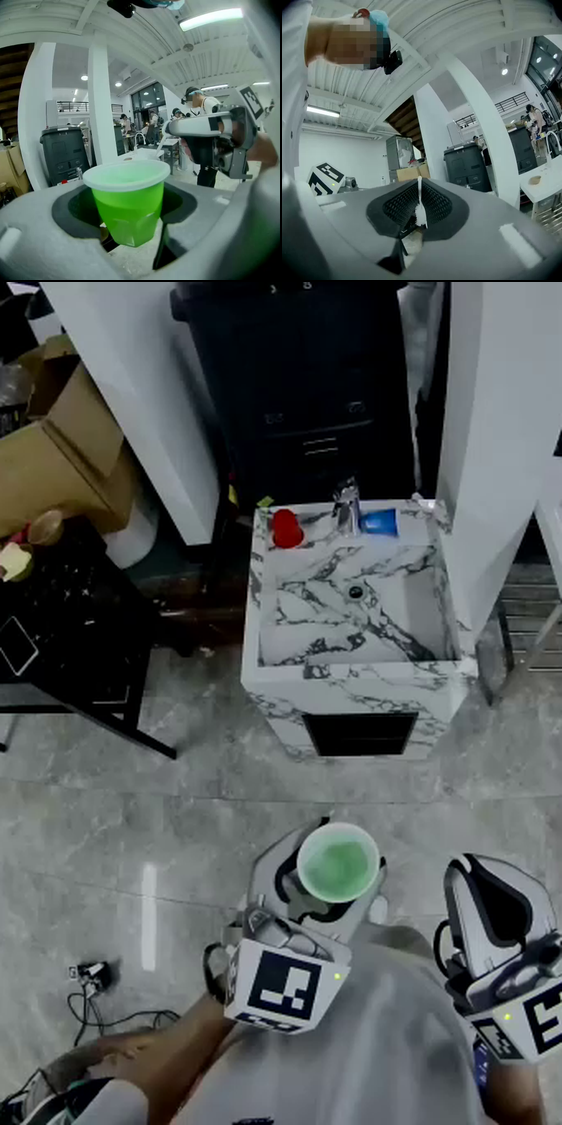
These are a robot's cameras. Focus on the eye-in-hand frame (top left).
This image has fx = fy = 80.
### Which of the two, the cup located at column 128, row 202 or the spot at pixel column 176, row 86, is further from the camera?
the spot at pixel column 176, row 86

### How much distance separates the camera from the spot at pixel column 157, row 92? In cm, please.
443.2 centimetres

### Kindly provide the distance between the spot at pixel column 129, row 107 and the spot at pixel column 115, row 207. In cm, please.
600.7 centimetres

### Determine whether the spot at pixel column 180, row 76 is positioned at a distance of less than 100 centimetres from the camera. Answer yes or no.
no

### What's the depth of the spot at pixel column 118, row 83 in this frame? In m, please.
4.545 metres

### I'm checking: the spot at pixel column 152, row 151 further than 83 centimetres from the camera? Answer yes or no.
yes

